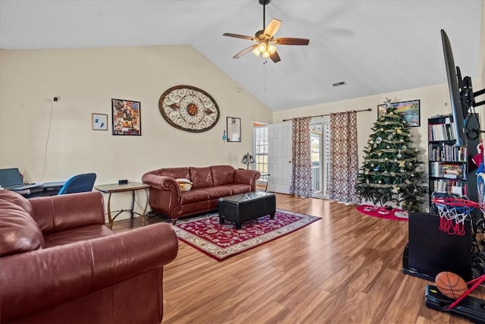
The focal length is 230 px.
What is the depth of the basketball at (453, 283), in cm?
169.4
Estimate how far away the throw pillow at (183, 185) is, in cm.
408.4
